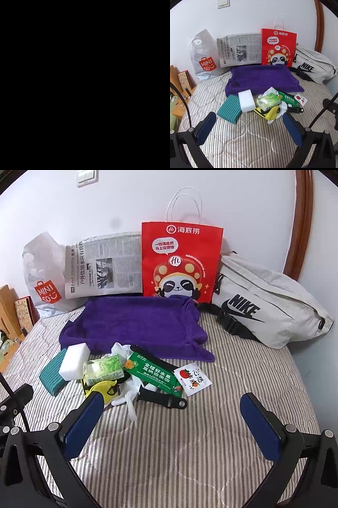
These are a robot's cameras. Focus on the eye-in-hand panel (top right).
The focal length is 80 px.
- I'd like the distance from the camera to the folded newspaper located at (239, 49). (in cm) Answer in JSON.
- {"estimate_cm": 45.0}
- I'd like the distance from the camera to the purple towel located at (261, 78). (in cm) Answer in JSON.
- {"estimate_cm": 44.7}
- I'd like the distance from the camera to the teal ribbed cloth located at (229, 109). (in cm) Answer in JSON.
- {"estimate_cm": 27.9}
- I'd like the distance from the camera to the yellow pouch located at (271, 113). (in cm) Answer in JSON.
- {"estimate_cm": 23.9}
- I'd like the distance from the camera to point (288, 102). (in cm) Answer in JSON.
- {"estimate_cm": 29.1}
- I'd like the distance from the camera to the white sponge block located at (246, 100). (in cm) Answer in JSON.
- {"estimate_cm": 27.2}
